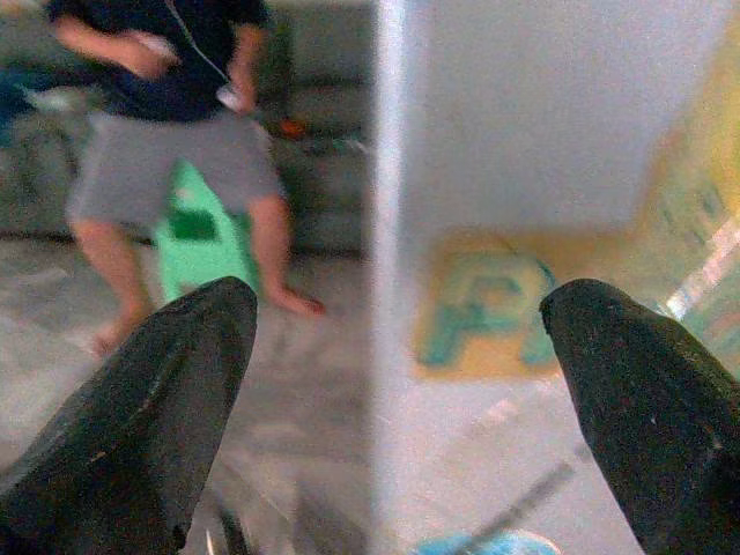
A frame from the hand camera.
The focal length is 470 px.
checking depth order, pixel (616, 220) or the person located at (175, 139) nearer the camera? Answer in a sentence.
That would be pixel (616, 220).
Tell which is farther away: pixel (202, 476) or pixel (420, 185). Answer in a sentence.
Pixel (420, 185) is further away.
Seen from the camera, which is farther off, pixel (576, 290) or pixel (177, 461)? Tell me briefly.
Looks like pixel (576, 290).
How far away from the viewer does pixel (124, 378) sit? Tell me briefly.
6.5 centimeters from the camera.
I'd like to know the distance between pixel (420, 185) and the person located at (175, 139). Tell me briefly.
About 109.2 centimeters.
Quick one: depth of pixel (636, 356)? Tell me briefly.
Roughly 7.3 centimeters from the viewpoint.
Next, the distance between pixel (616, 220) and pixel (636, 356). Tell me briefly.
Roughly 6.6 centimeters in a straight line.
